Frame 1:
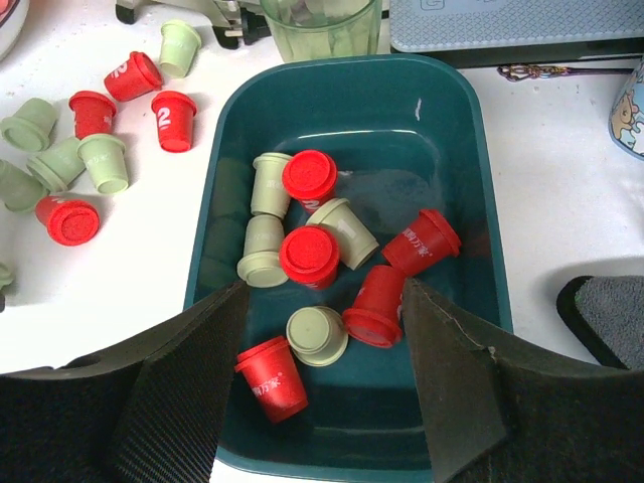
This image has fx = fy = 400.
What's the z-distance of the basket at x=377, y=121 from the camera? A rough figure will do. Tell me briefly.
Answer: Roughly 12 in.
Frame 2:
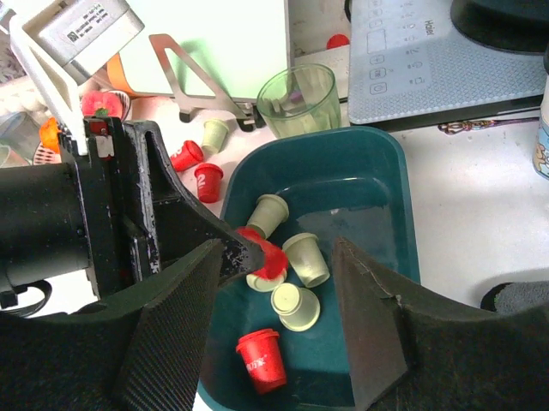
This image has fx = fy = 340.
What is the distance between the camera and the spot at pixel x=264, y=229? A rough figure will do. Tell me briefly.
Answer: 13 in or so.
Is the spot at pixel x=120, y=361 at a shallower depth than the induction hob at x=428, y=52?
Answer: yes
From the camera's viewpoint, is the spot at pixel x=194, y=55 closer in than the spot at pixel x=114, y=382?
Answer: no
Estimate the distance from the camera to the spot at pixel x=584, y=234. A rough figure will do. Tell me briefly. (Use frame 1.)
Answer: That's 10 in.
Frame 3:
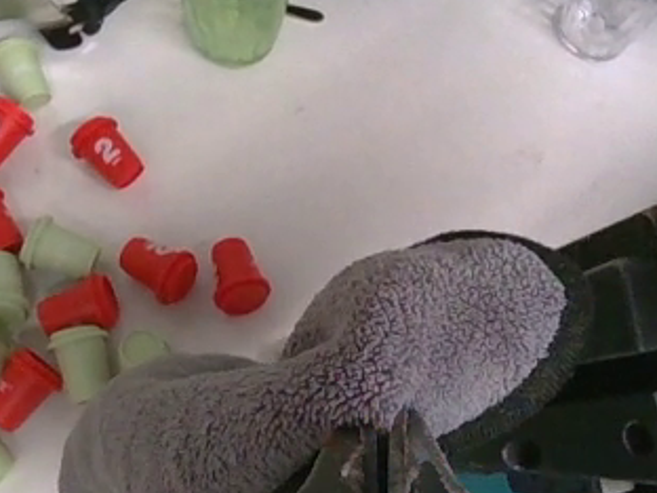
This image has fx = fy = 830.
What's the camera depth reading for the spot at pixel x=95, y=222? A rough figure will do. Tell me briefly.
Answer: That's 22 in.
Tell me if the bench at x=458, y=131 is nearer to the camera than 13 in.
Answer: no
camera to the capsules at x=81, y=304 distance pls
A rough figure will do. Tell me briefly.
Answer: It's roughly 20 in from the lens.
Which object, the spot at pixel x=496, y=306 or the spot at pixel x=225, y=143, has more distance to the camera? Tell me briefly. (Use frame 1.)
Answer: The spot at pixel x=225, y=143, I'd say.
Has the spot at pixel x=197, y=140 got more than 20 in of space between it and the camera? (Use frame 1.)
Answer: no
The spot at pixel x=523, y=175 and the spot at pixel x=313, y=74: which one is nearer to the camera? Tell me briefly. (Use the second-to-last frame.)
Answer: That would be the spot at pixel x=523, y=175.
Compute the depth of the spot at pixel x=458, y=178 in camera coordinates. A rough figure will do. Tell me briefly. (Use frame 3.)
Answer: I'd say 23 in.
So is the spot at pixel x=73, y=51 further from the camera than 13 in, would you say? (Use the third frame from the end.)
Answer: yes
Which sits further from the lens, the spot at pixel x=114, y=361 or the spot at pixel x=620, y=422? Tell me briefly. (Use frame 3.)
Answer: The spot at pixel x=114, y=361 is the more distant one.
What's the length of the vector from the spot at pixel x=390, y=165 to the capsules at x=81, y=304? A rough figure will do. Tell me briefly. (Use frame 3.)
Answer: I get 9 in.
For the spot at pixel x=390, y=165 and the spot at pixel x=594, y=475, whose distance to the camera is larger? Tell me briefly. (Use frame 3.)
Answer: I'd go with the spot at pixel x=390, y=165.
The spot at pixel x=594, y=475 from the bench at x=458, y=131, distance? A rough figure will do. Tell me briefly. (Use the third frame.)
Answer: approx 17 in
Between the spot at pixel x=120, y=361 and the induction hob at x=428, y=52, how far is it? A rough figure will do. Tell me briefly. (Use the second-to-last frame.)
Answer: Around 16 in, point to point.
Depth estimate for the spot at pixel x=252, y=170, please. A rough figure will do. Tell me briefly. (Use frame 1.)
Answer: That's 12 in.
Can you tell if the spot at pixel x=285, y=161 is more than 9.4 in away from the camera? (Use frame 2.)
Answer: yes
